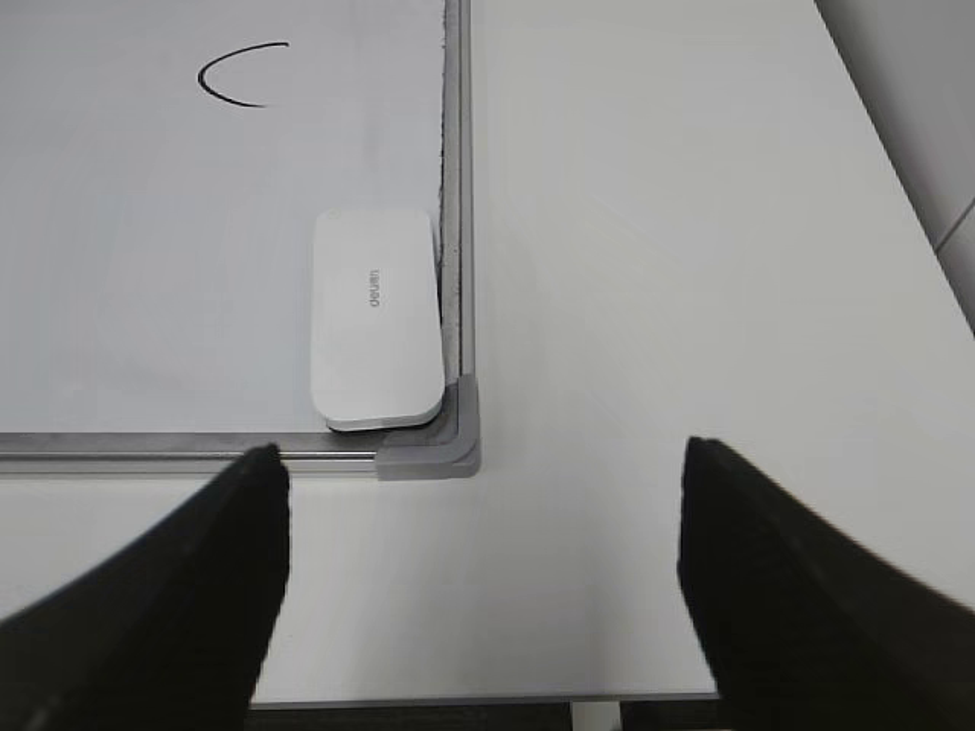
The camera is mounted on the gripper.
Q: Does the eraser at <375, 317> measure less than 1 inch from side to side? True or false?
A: False.
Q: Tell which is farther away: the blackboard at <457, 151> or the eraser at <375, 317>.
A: The blackboard.
